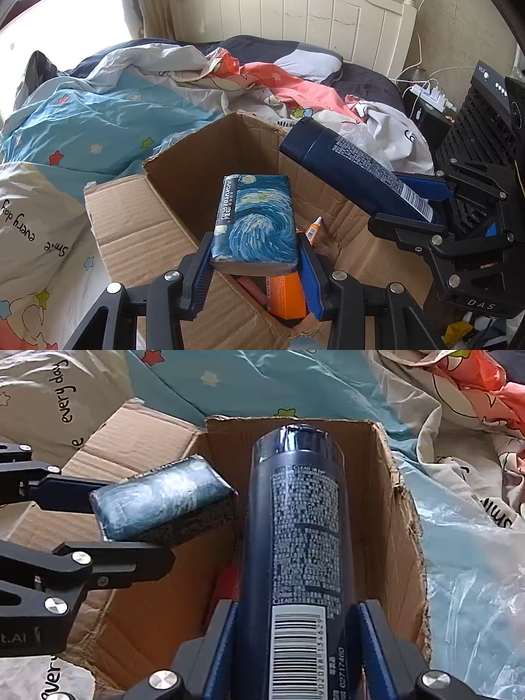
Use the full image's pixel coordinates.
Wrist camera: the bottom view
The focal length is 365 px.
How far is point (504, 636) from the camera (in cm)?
28.4
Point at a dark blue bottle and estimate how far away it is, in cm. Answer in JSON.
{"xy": [292, 563], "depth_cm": 11.2}
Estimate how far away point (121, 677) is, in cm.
18.8
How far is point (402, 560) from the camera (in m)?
0.23
